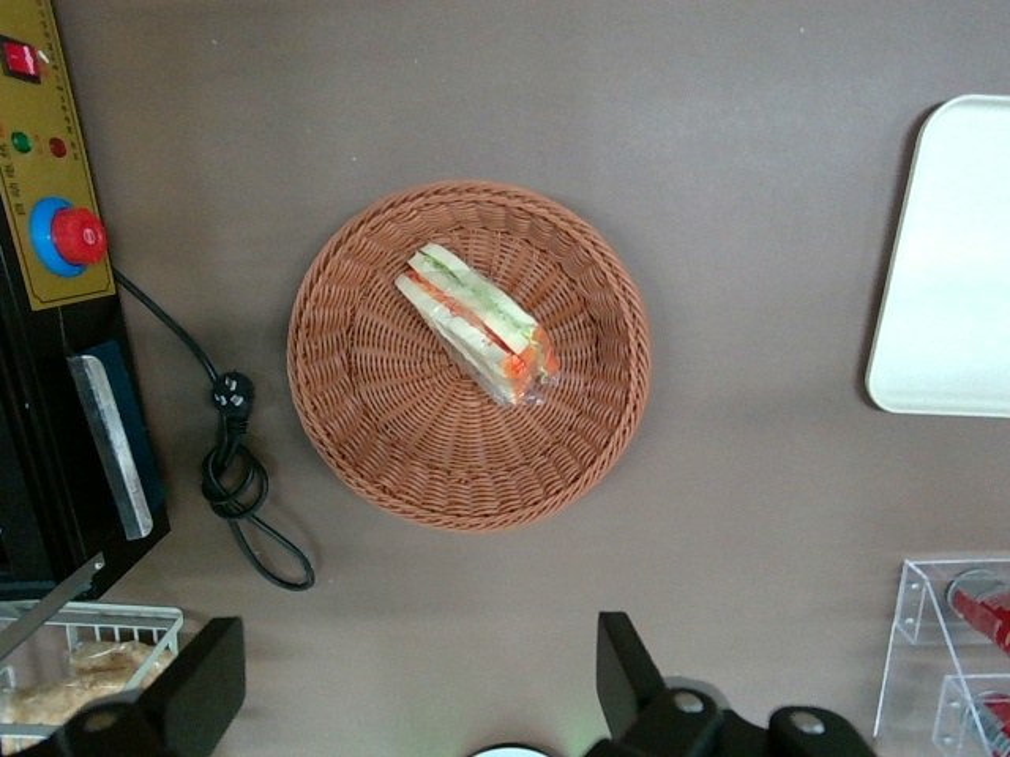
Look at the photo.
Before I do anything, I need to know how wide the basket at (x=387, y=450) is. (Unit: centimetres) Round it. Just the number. 29
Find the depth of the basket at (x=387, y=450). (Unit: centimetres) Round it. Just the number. 55
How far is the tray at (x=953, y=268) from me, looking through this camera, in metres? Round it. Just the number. 0.53
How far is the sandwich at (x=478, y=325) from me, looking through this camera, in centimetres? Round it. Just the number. 44
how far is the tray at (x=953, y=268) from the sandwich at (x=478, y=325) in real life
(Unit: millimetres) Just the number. 420
